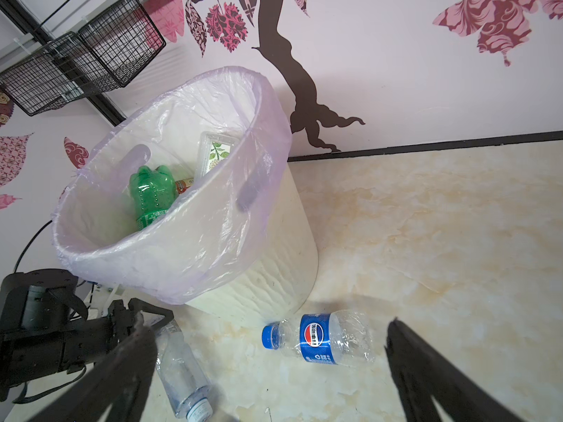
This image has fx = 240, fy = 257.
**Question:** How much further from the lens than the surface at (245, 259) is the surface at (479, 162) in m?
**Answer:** 0.228 metres

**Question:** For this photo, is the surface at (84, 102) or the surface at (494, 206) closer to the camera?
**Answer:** the surface at (494, 206)

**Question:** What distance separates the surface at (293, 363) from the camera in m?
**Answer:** 0.364 metres

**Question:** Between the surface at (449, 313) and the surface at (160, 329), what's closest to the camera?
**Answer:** the surface at (449, 313)

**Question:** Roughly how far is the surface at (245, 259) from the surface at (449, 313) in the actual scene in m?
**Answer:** 0.297 metres

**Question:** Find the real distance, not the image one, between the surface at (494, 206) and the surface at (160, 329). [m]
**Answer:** 0.576 metres

